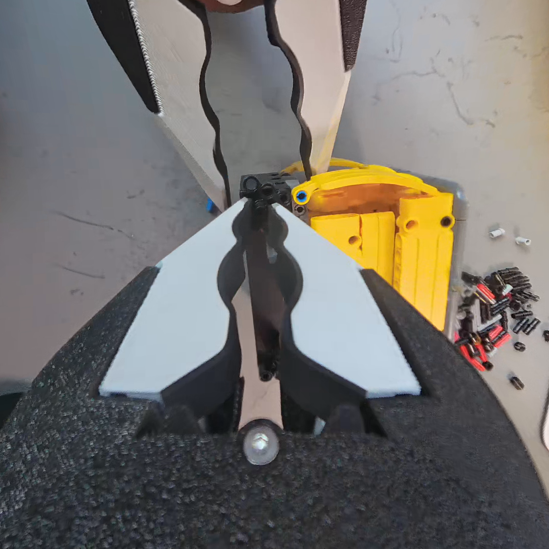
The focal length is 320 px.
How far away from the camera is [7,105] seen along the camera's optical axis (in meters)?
0.198

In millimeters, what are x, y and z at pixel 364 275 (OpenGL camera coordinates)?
(26, 1, -94)

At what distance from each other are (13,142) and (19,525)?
9.66 inches

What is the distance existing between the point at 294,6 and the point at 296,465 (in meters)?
0.138

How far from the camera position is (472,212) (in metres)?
0.262

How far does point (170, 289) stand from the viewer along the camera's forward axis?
3.43 inches

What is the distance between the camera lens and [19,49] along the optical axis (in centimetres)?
19.0

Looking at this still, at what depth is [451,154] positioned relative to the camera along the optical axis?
0.248 metres

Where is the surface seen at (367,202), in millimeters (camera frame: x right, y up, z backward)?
(44, 36, -152)

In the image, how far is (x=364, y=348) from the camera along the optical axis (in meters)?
0.075

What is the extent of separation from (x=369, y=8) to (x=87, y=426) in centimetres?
28.5

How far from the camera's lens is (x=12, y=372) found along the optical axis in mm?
244

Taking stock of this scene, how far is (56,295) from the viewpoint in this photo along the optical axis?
23.5cm

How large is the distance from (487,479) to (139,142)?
0.786 feet

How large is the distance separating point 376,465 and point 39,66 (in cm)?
27.7

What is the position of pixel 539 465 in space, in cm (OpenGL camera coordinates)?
(24.6, -17.2, -33.4)

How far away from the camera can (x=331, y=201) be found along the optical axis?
0.490 feet
